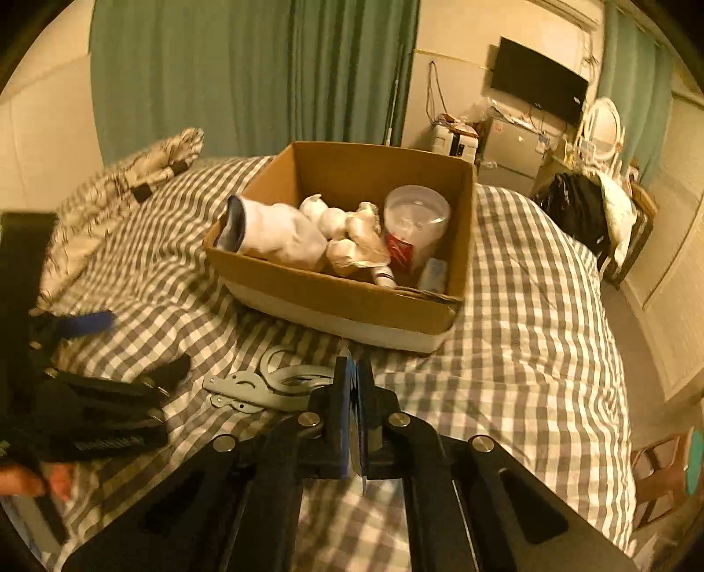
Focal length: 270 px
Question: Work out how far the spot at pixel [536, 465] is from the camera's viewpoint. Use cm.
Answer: 12.3 cm

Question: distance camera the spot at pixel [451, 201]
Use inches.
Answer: 11.6 in

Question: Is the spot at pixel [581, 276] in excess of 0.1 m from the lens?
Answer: yep

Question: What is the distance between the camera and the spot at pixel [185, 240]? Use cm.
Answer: 28.6 cm

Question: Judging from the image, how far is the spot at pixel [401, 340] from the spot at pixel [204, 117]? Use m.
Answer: 1.416 m

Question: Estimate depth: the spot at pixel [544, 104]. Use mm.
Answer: 1168 mm

